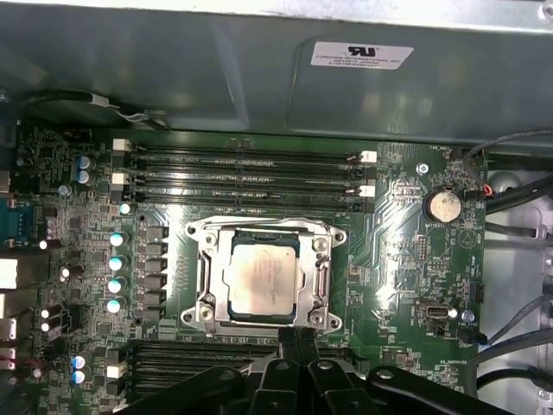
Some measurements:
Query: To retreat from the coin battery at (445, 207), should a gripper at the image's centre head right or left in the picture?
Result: Left
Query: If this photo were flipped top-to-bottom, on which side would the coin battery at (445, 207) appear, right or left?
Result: Right
